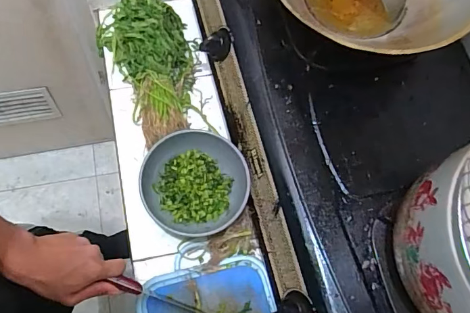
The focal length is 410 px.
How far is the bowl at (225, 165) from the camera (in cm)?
62.2
